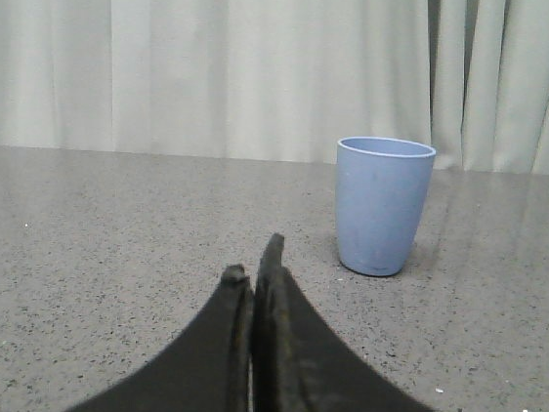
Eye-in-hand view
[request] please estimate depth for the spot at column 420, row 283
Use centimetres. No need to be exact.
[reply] The camera is 40 centimetres from the spot at column 420, row 283.
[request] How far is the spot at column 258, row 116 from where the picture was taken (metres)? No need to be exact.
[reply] Roughly 0.78 metres.
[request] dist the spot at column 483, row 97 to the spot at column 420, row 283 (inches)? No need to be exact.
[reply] It comes to 20 inches.
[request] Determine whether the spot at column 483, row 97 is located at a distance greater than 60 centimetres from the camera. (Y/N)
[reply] Y
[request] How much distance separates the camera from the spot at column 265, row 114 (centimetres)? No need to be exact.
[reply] Around 78 centimetres.
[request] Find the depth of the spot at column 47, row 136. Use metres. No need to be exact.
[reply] It's 0.77 metres away.
